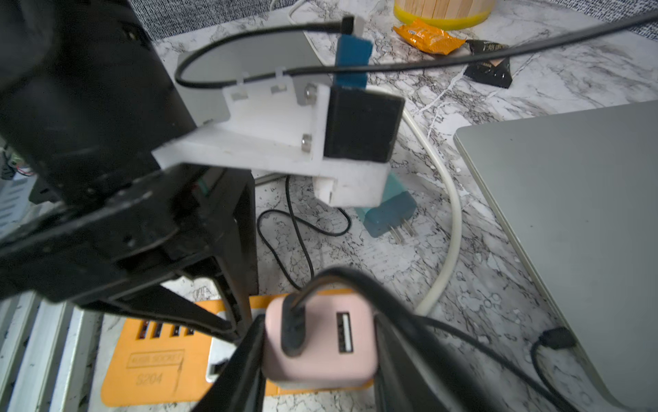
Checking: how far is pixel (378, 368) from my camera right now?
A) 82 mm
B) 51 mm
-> A
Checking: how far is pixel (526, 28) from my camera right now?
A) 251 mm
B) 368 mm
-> B
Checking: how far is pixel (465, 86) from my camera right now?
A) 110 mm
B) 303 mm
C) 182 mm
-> B
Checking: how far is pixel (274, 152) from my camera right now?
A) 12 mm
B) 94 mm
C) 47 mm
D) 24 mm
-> B
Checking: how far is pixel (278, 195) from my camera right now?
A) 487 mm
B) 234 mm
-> B
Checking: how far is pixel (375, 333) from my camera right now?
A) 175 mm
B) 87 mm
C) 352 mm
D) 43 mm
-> B
